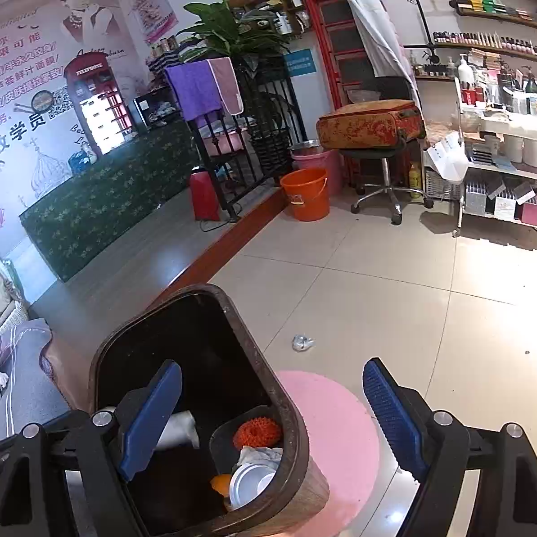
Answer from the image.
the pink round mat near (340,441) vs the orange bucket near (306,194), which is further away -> the orange bucket
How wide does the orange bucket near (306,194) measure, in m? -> 0.236 m
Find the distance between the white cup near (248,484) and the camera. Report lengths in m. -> 0.303 m
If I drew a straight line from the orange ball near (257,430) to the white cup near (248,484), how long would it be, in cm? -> 13.0 cm
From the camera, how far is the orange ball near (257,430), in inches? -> 17.0 in
